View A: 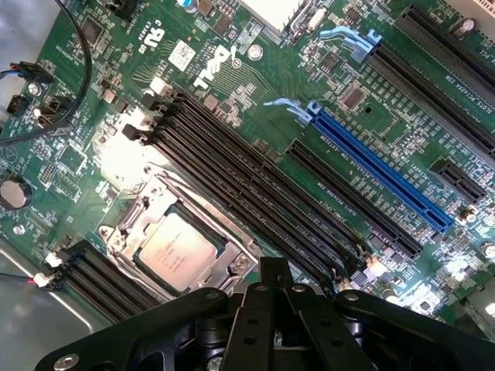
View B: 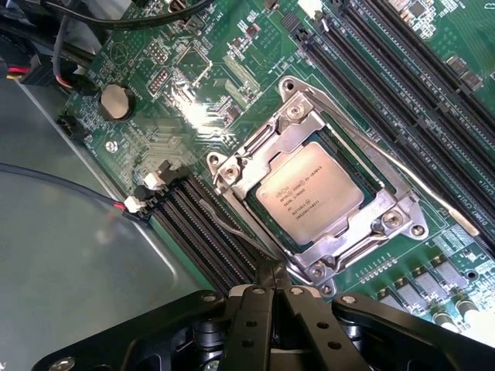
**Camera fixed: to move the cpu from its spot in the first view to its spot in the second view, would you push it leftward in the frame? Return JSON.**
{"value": "no"}

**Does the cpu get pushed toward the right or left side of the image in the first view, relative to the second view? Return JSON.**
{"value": "left"}

